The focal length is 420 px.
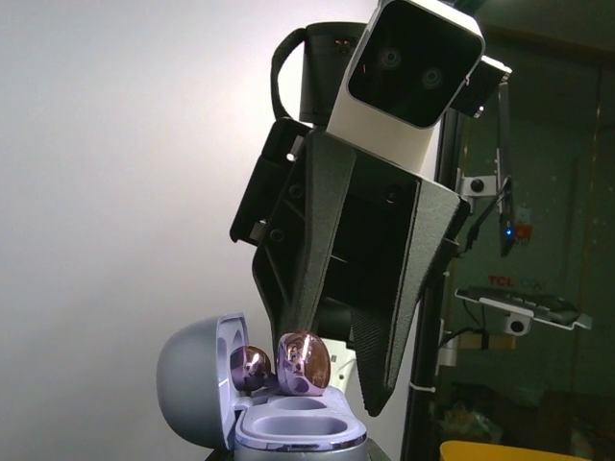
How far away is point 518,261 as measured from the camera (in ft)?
9.085

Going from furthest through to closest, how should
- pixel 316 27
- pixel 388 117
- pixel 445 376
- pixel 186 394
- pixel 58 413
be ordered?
pixel 445 376, pixel 58 413, pixel 316 27, pixel 388 117, pixel 186 394

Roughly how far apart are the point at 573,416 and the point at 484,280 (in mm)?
1141

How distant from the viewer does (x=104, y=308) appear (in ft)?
2.204

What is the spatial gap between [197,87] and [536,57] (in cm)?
296.7

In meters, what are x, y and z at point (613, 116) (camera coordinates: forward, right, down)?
(2.947, 2.143, -0.798)

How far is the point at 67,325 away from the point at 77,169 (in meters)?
0.253

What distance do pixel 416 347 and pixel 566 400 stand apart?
277.4cm

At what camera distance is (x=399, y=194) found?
0.568 ft

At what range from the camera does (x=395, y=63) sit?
0.553ft

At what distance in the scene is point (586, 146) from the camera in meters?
2.893

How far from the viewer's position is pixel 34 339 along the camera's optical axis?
2.136 feet

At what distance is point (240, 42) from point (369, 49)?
0.631m

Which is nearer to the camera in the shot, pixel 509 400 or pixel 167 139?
pixel 167 139

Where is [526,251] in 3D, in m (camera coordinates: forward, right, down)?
(2.777, 1.443, 0.137)

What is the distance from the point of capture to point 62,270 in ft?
2.177

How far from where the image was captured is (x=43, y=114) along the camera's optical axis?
66.8 cm

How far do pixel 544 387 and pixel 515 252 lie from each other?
37.22 inches

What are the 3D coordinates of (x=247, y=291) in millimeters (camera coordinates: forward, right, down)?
(713, -103, 104)

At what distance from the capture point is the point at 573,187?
2.848 m

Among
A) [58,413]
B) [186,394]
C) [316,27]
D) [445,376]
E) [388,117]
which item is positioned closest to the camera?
[186,394]

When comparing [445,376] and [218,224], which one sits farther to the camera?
[445,376]

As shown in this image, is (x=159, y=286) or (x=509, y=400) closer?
(x=159, y=286)
